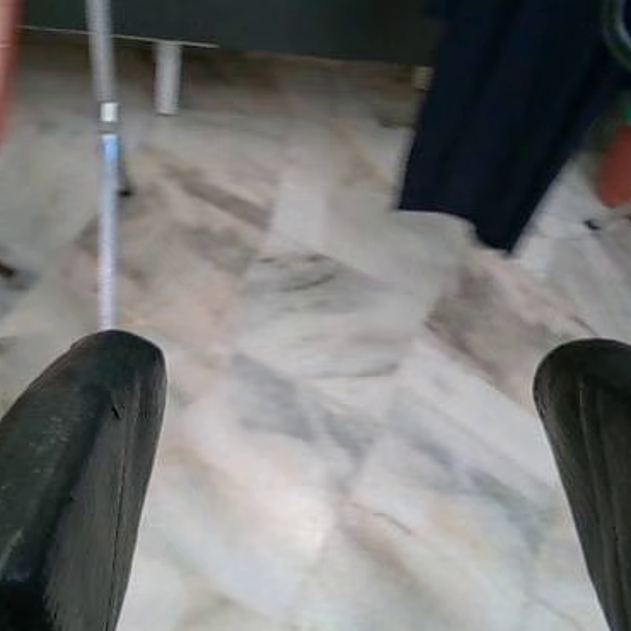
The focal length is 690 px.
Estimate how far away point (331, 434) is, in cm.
99.9
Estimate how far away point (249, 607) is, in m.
0.82
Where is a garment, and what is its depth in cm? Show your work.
Pixel: (500, 7)
Edge pixels: (433, 1), (598, 114)
Size in pixels = √((598 − 433)² + (114 − 1)²) = 200 px
True size ≈ 28.6 cm
Depth = focal length × true size / size in pixels = 690 × 28.6 / 200 = 98.7 cm
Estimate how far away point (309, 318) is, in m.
1.14
